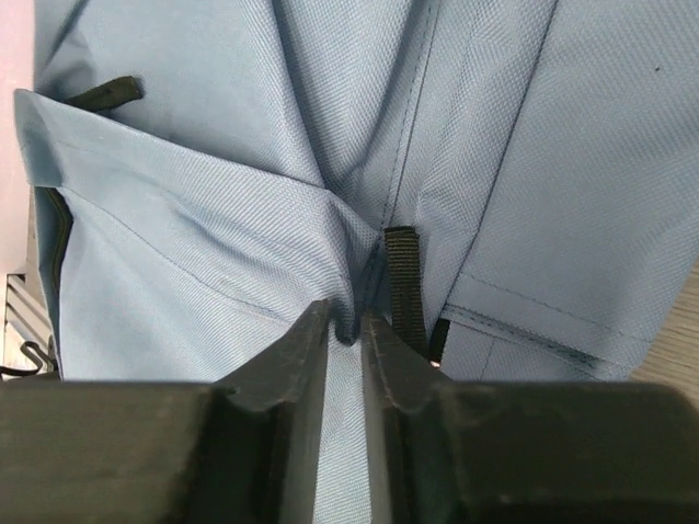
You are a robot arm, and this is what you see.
sensor-to-point (526, 302) distance: 12.9cm
distance camera to point (302, 116): 14.0cm
depth at point (239, 212): 15.2cm
point (630, 296) distance to camera: 11.8cm
point (397, 303) distance from viewpoint: 13.6cm
